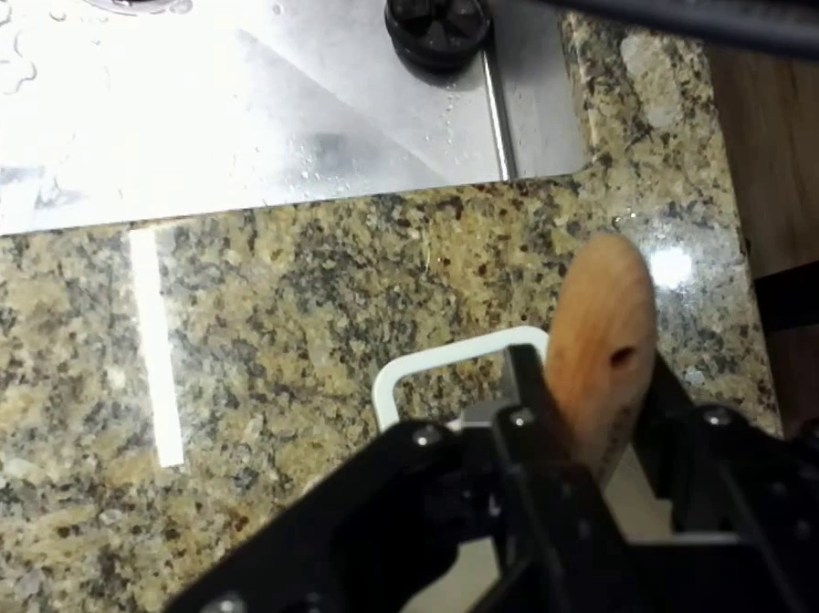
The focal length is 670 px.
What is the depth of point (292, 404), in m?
0.357
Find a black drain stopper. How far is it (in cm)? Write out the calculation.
Position in the image: (438, 28)
Edges: (391, 36), (488, 36)
Span in pixels = 488 − 391 = 97 px
Actual span ≈ 7.9 cm
Distance = focal length × actual span / span in pixels = 670 × 7.9 / 97 = 54.6 cm
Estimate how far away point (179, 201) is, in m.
0.509
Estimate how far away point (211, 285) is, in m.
0.354
